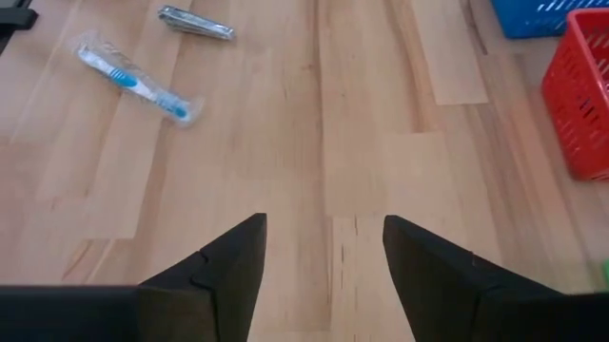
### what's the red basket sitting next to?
It's next to a blue basket, at the top right of the view.

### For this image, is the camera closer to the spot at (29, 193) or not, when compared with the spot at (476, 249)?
Nope.

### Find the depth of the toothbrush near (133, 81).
I'd estimate 27.5 cm.

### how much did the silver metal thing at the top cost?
Can't tell from the photo.

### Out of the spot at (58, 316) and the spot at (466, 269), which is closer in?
The spot at (58, 316) is nearer.

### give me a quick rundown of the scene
Looking down at a light wood surface with the black gripper fingers open at the bottom. A blue and white item in clear wrapping and a small silver metal object are at the upper left. Parts of a blue basket and a red basket show at the upper right, with a bit of something green at the right edge.

